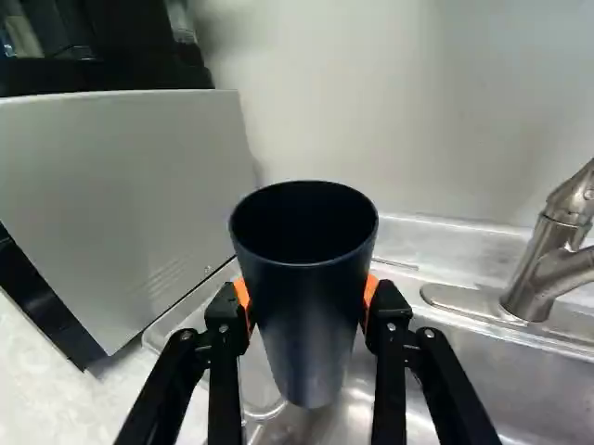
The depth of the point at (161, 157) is 30 centimetres.
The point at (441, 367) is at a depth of 10 centimetres.
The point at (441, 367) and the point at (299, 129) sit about 45 centimetres from each other.
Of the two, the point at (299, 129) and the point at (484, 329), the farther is the point at (299, 129).
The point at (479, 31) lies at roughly 28 centimetres from the camera.
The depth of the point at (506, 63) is 28 centimetres.
